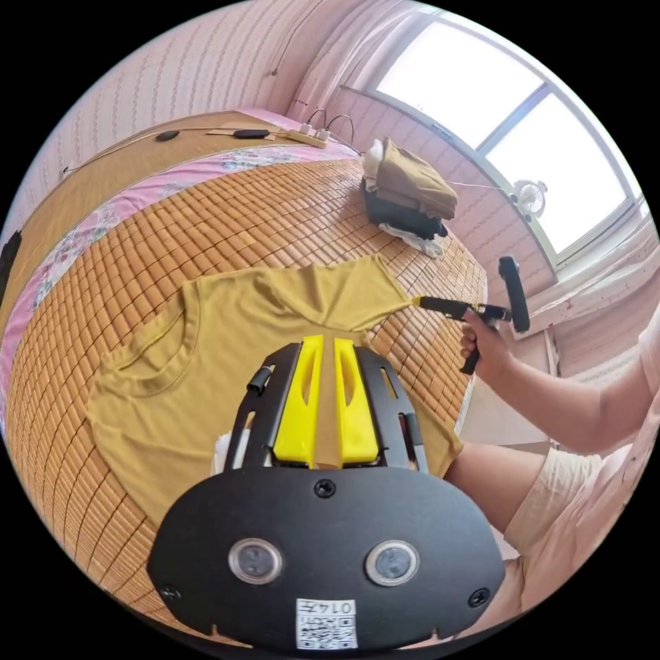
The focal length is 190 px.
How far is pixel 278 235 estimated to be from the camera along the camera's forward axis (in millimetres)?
332

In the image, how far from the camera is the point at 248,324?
0.842ft

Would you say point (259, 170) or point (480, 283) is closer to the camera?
point (259, 170)

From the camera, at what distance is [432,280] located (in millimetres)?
478

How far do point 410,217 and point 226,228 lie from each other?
0.440 m

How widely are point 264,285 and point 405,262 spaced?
0.356 metres

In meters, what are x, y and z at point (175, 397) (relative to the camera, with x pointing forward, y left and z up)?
(0.187, 0.195, -0.074)

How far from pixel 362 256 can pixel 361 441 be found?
0.402m

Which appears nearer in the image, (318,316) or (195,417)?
(195,417)

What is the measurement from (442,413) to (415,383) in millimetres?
96

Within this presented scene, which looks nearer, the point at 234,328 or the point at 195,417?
the point at 195,417

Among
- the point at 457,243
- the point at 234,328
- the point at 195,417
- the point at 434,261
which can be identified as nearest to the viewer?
the point at 195,417

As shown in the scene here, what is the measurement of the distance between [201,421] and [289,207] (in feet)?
1.446

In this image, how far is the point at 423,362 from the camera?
0.359m

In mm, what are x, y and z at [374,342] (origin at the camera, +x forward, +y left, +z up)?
(326, -71, -9)

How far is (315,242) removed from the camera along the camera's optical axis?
1.183 ft

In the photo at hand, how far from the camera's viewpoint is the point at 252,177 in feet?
1.225

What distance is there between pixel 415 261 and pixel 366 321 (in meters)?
0.283

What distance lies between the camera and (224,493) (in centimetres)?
4.0

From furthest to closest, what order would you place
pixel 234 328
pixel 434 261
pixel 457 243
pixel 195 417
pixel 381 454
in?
pixel 457 243, pixel 434 261, pixel 234 328, pixel 195 417, pixel 381 454

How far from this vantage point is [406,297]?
403 mm

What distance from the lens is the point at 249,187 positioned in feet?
1.166

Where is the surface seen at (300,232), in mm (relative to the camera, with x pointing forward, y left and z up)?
(356, 64, 211)
